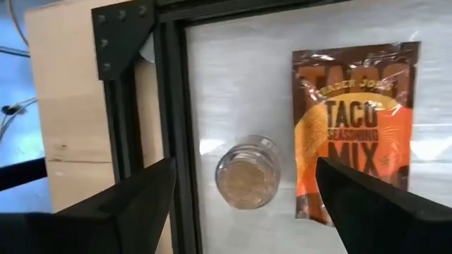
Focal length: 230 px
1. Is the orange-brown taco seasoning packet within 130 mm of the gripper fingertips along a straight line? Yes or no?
Yes
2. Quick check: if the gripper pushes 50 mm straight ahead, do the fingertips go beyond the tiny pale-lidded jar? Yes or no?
Yes
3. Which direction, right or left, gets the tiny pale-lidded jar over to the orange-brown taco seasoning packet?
Right
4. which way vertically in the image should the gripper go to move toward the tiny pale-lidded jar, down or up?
Down
